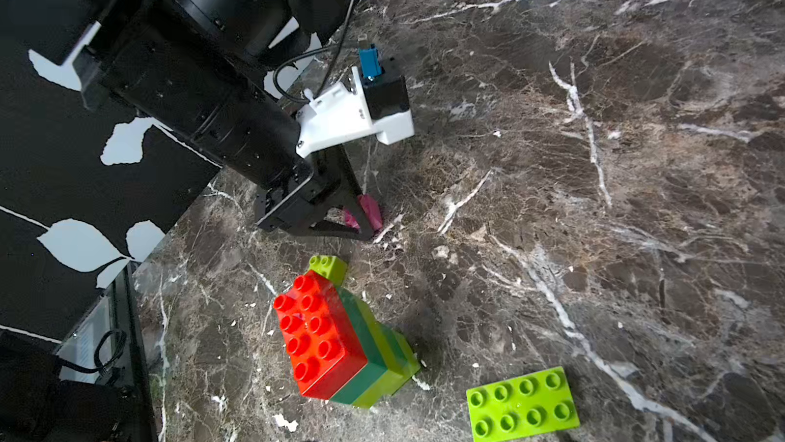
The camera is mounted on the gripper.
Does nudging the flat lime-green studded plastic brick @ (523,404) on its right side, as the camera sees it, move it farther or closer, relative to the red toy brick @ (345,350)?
Closer

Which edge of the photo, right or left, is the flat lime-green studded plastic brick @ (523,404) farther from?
Left

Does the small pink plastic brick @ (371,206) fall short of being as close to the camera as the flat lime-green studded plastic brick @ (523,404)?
Yes

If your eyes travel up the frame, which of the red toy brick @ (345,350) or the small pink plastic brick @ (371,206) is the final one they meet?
The small pink plastic brick

